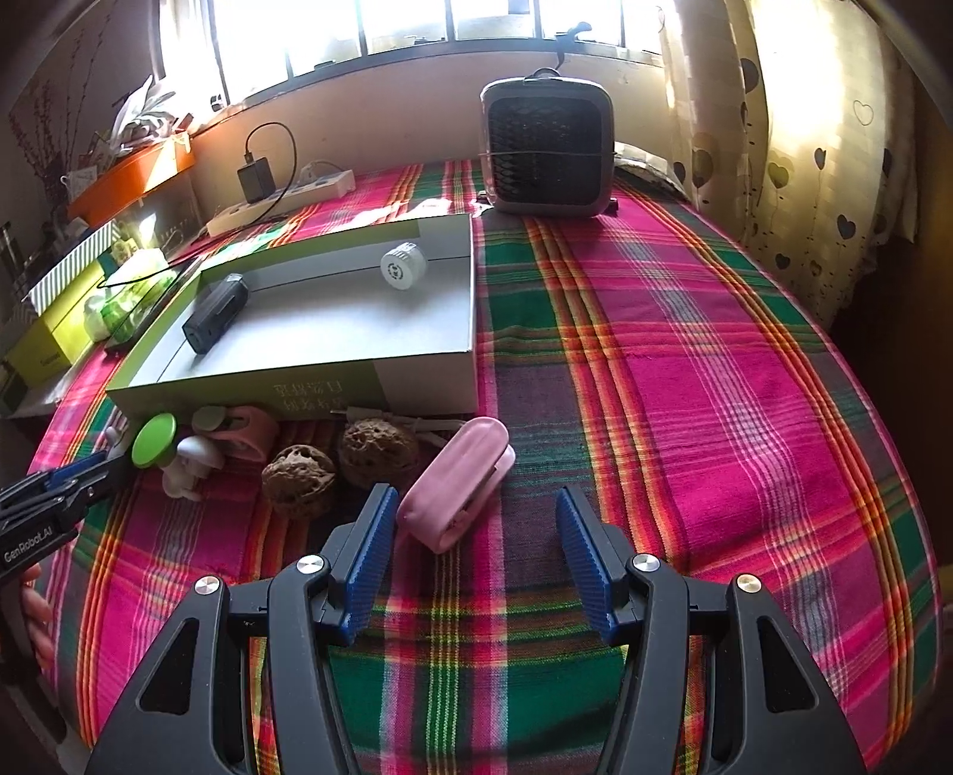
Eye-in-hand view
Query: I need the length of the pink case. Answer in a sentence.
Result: I'd guess 47 millimeters.
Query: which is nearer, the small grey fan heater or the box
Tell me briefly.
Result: The box, it seems.
